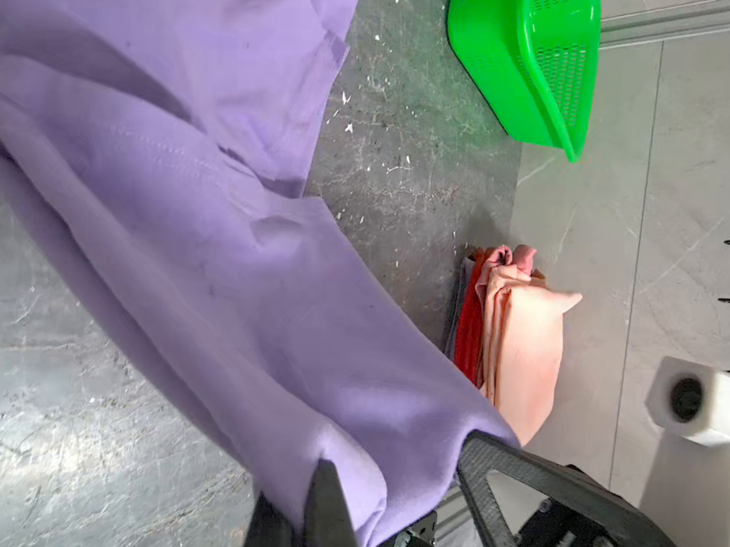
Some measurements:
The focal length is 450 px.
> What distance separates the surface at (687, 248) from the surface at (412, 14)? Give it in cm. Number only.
54.7
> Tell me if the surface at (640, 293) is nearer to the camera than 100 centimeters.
yes
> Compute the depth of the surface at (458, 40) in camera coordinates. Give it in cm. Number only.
51.7
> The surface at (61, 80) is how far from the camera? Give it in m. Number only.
0.173
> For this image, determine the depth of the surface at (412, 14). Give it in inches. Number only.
17.7
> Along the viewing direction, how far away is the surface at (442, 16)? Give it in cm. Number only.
50.5
